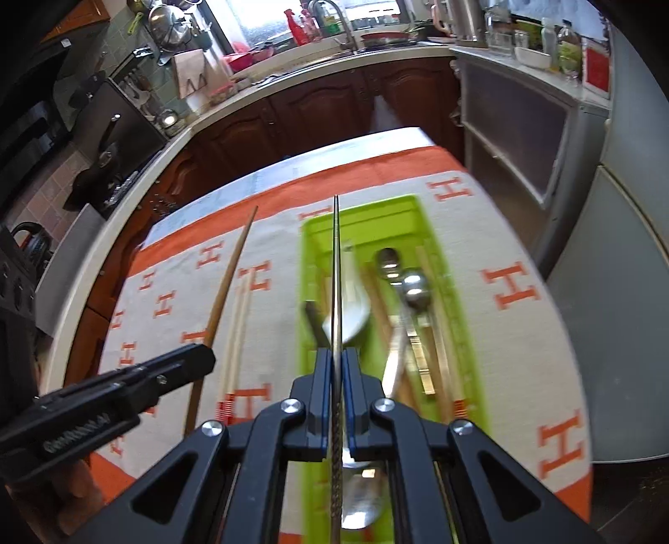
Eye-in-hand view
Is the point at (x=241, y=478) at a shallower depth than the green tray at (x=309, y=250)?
Yep.

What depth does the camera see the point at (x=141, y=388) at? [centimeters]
9.5

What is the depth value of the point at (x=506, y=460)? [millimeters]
47

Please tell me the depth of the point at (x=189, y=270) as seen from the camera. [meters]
0.355

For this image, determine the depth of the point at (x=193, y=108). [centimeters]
84.7

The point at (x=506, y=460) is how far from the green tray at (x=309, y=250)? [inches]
8.8

